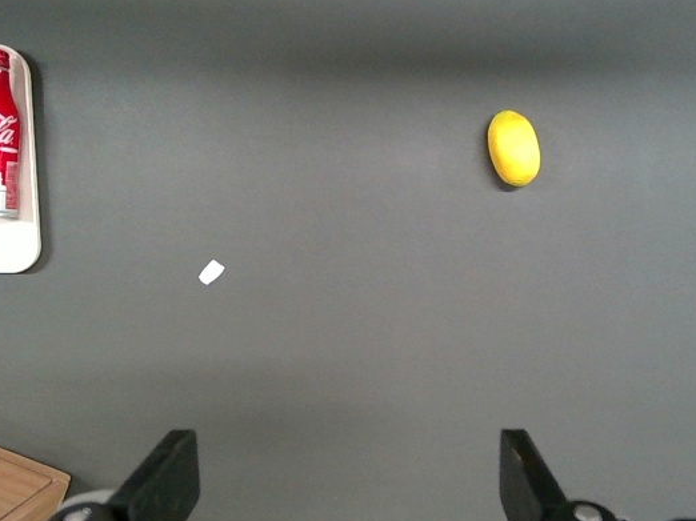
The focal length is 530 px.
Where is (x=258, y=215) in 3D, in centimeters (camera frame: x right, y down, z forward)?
(-9.7, -4.9, 58.0)

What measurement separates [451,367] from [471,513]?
0.181 m

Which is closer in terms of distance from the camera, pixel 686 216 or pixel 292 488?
pixel 686 216

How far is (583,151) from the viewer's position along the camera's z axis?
1.837 ft

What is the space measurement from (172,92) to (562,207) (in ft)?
1.425

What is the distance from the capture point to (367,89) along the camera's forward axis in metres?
0.562

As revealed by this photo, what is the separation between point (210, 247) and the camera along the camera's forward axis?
58.5cm

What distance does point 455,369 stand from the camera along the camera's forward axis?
0.594 m

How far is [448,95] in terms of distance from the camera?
22.05 inches

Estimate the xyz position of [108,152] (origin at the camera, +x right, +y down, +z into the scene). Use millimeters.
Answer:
(-254, -115, 581)

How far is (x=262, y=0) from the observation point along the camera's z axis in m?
0.557

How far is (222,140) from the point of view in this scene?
573 mm

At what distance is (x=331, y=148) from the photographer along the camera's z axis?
1.868 ft

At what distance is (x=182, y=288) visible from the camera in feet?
1.940

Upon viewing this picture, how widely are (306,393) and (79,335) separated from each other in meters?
0.257

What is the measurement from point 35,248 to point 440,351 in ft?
1.482

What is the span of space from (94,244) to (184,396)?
0.194m

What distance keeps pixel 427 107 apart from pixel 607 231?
0.239 m

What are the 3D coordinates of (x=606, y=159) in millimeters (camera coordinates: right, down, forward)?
(279, -110, 560)

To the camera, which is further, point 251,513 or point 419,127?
point 251,513
